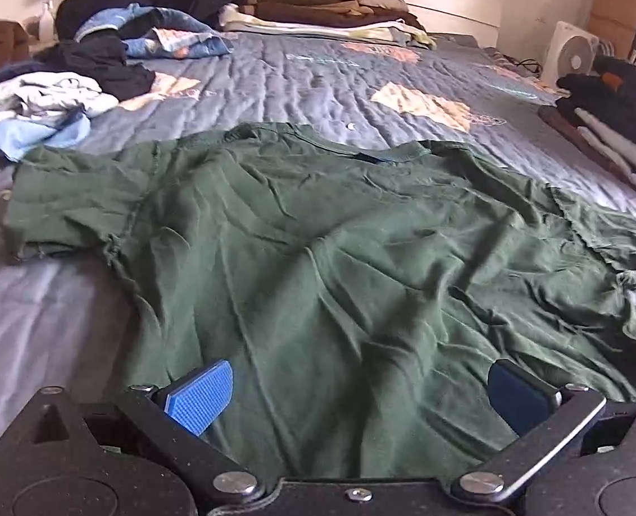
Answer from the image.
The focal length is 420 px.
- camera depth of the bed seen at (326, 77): 79.0 cm
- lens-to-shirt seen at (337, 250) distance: 33.0 cm
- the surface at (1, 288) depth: 25.1 cm
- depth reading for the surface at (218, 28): 110.6 cm
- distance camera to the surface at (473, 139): 63.6 cm
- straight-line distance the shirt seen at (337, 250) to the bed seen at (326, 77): 58.2 cm
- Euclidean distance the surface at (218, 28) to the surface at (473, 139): 88.4 cm
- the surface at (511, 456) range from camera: 6.7 cm
